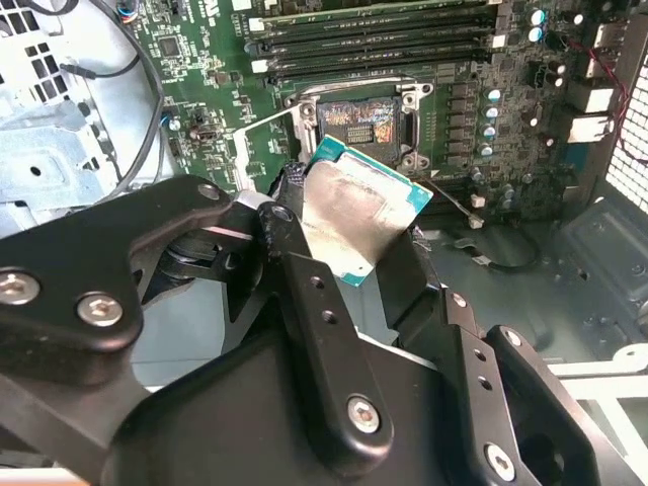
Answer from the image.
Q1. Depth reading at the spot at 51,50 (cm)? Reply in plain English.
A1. The spot at 51,50 is at a depth of 26.9 cm.

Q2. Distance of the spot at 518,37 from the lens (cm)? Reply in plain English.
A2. The distance between the camera and the spot at 518,37 comes out to 25.4 cm.

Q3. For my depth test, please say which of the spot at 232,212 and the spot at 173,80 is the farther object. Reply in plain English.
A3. Between the spot at 232,212 and the spot at 173,80, the object deeper in the scene is the spot at 173,80.

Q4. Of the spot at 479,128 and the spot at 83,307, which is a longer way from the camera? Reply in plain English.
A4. Of the pair the spot at 479,128 and the spot at 83,307, the one farther out is the spot at 479,128.

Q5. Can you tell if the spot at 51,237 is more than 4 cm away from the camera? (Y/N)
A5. Y

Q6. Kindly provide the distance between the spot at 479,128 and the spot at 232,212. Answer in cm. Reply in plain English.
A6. The actual distance between the spot at 479,128 and the spot at 232,212 is close to 23.7 cm.

